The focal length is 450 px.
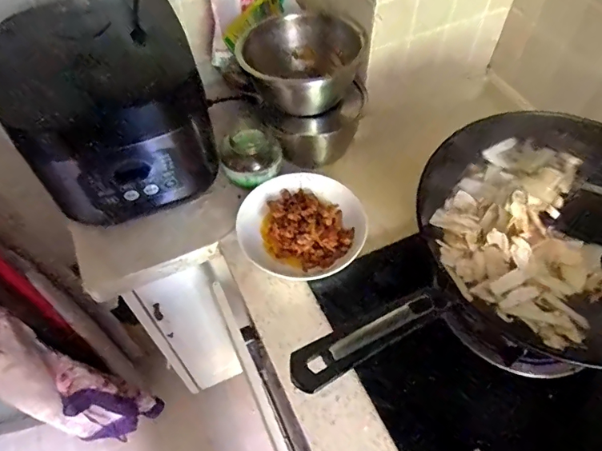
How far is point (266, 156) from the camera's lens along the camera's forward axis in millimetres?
763

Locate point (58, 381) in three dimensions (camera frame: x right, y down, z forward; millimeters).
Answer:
(-480, 310, 900)

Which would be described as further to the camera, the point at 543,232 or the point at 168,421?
the point at 168,421

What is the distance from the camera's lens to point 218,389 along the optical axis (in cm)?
124.5

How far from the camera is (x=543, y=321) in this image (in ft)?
1.75

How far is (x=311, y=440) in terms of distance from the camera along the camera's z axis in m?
0.54

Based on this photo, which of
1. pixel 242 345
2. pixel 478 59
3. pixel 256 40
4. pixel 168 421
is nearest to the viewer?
pixel 242 345

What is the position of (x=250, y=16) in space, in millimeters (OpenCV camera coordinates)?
(-94, -392, 850)

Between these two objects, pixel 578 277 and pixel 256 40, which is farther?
pixel 256 40

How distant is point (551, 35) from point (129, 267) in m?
0.78

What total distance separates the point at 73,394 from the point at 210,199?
1.832 ft

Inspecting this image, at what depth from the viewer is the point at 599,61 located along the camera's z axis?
2.279 feet

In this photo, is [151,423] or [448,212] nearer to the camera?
[448,212]

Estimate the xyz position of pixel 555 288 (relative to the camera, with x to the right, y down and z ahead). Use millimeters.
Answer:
(326, 80, 580)

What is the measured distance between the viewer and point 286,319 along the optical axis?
2.055 ft

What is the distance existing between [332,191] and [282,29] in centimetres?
27.8

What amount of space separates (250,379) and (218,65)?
0.56 m

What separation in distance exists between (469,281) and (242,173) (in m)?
0.36

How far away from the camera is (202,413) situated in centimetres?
122.7

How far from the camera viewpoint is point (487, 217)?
1.967 ft

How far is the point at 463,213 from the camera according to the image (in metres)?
0.60

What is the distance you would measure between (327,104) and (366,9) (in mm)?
153

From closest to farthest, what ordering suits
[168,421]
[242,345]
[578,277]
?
[578,277] < [242,345] < [168,421]
